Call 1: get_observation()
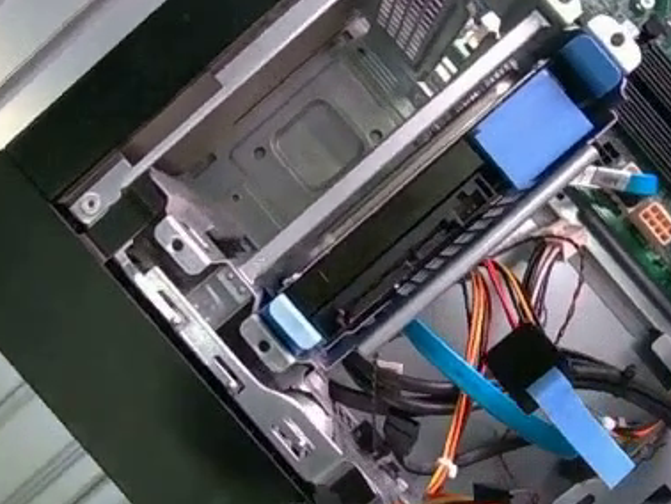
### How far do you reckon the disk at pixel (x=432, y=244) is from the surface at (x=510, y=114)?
4.0 centimeters.

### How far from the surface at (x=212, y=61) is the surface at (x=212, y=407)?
8.6 centimeters.

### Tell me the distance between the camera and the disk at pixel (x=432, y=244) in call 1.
19.5 centimeters.

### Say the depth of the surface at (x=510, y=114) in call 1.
19.1 centimeters.

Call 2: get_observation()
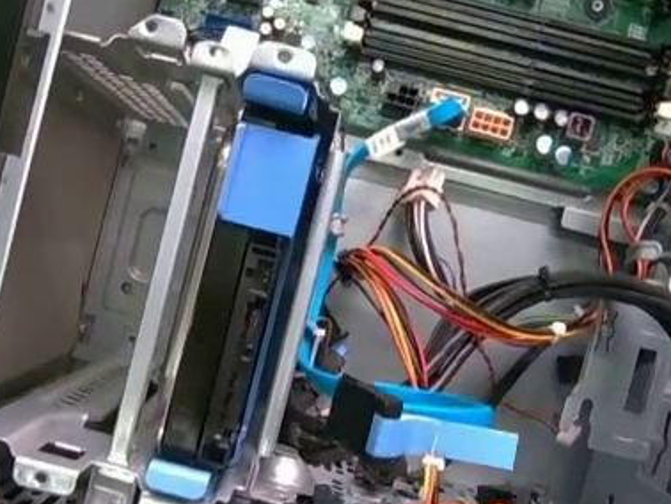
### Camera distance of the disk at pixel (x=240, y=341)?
18.9 centimeters.

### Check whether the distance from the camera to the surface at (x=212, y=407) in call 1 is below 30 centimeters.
Yes.

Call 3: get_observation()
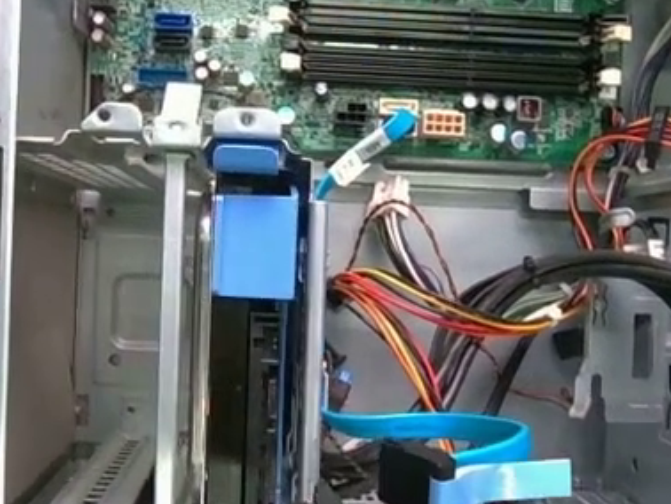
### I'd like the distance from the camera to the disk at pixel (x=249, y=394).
18.2 centimeters.

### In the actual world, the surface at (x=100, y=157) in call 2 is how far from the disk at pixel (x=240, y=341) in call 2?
15.2 centimeters.

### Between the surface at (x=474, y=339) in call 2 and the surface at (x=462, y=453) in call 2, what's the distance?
14.1 centimeters.

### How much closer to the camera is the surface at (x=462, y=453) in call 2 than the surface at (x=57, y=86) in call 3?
12.2 centimeters.

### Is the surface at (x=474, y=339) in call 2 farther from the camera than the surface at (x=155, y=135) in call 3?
Yes.

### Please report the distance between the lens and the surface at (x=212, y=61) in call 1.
17.3 centimeters.

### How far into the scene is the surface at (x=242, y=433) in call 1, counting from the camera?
17.5 centimeters.

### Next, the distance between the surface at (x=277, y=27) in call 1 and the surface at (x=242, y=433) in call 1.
10.3 centimeters.

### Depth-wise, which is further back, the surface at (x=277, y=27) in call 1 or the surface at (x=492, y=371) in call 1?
The surface at (x=277, y=27) in call 1.

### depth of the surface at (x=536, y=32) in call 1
19.5 centimeters.

